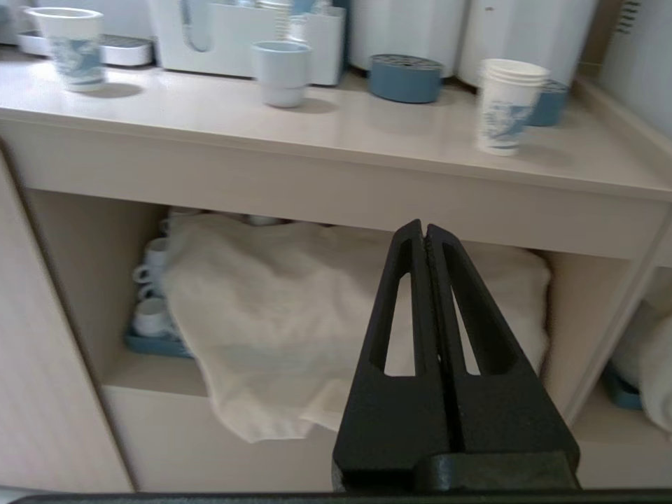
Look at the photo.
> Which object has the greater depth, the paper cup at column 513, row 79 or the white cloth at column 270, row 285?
the white cloth
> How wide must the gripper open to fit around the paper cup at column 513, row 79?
62 mm
